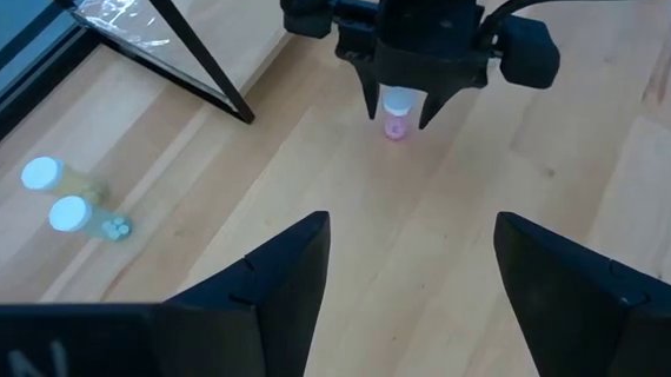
<question>Dragging a cursor across the photo from the right edge to the left edge, which would it pass first, the pink bottle @ 392,119 or the small white-capped bottle @ 75,216?</question>
<answer>the pink bottle</answer>
<question>In a pixel editor, which arrow, left or right, would you hold to drag a marker placed on the small white-capped bottle @ 75,216 over to the pink bottle @ 392,119?</question>
<answer>right</answer>
